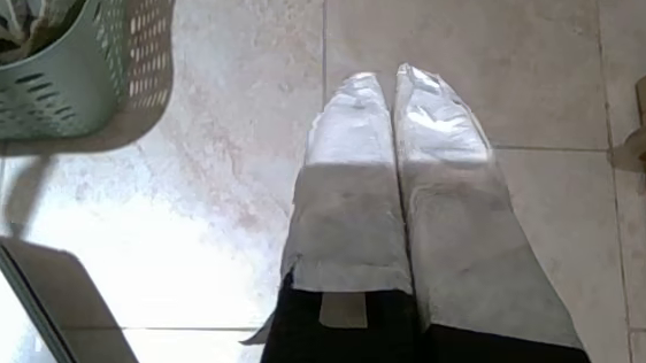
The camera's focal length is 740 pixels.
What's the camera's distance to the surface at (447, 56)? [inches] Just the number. 33.6
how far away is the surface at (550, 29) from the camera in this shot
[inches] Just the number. 34.4
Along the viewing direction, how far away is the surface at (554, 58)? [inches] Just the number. 34.1
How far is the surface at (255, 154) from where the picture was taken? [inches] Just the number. 31.7
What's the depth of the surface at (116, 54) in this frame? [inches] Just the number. 26.2
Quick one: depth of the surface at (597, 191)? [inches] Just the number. 33.3
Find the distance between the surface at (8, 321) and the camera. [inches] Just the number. 19.9
